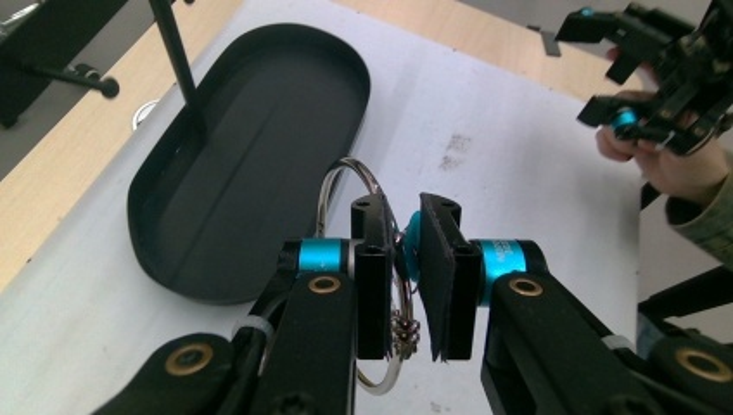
> Tell me if pixel (618,18) is beyond 10 centimetres from the camera.
yep
> camera-to-pixel (89,31) minus camera-to-pixel (104,94)? Report lengths in centimetres.
2.7 centimetres
> Identify the one closer to the camera: pixel (89,132) or pixel (652,255).
pixel (89,132)
> If I'm looking through this camera, how far away is pixel (9,305)? Report lengths in centimetres.
28.1 centimetres
> Give me the range from the camera to pixel (208,102). Report lengths in centimetres.
36.6 centimetres
